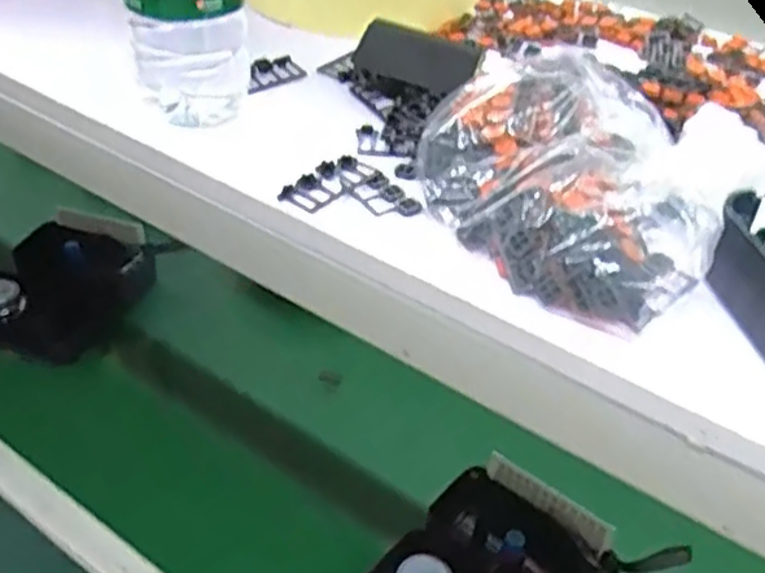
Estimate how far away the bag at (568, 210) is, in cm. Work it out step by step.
Edges: (467, 81), (684, 295)
Real span ≈ 14.4 cm
Span in the image = √((684 − 467)² + (295 − 81)²) = 305 px
Focal length ≈ 780 px
Distance from the camera = focal length × real span / span in the image = 780 × 14.4 / 305 = 36.8 cm
